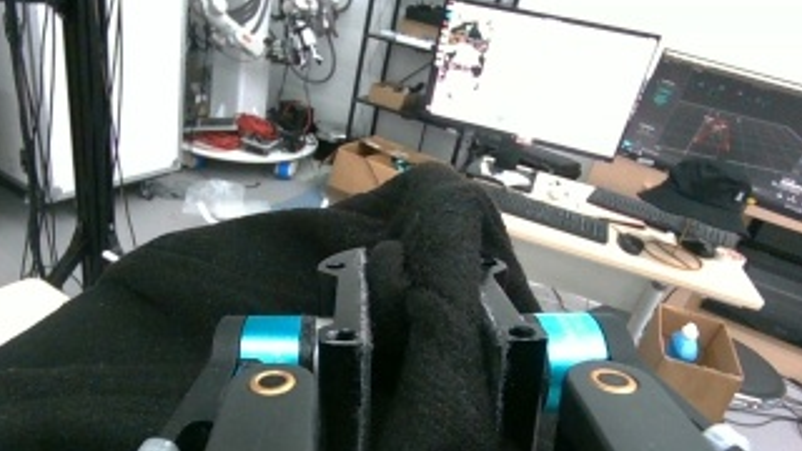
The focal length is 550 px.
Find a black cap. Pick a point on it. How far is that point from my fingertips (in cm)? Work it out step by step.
Where the fingertips would meet: at (393, 307), depth ≈ 11.2 cm
Black cap: at (703, 194), depth ≈ 144.3 cm
Forward = object depth - fingertip depth = 144.3 - 11.2 = 133.1 cm
Right of the fingertips ≈ 93.1 cm
Down from the fingertips ≈ -22.2 cm
Total distance = √(forward² + right² + down²) = √(133.1² + 93.1² + (-22.2)²) = 163.9 cm
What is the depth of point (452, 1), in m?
1.70
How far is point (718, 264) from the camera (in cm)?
146.4
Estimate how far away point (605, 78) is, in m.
1.61
